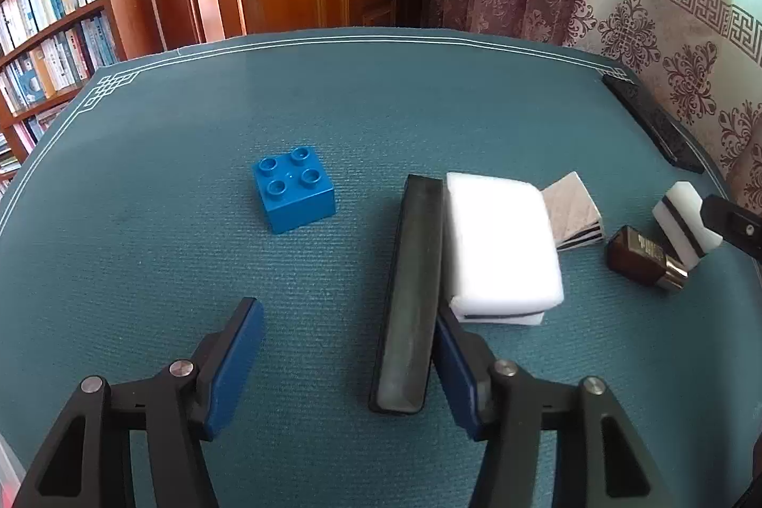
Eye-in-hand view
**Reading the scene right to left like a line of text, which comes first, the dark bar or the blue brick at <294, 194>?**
The dark bar.

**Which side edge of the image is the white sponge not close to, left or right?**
Left.

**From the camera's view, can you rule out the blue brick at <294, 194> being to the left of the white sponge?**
No.

